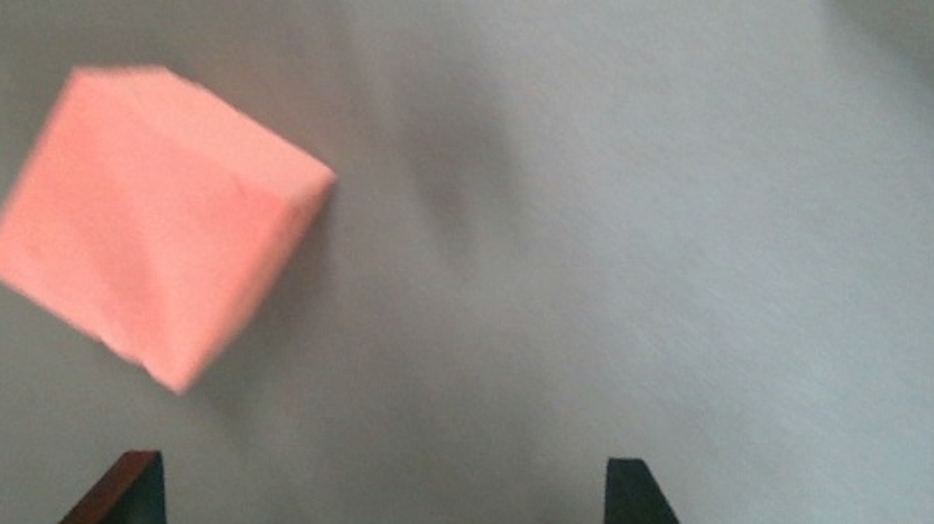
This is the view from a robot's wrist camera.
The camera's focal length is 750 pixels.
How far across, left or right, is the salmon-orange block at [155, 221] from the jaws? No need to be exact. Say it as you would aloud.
Left: fifty-nine millimetres.

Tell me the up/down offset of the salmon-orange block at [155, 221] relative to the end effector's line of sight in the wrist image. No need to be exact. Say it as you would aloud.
Up: fifty-eight millimetres.

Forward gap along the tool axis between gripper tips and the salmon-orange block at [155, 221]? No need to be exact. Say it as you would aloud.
Twenty-seven millimetres.

